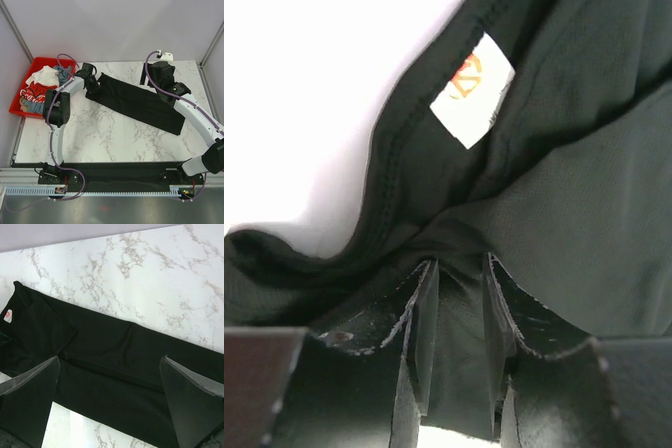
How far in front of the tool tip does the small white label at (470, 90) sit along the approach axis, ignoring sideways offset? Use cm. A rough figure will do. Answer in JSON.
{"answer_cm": 4}

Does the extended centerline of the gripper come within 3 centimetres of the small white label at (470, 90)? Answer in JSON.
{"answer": false}

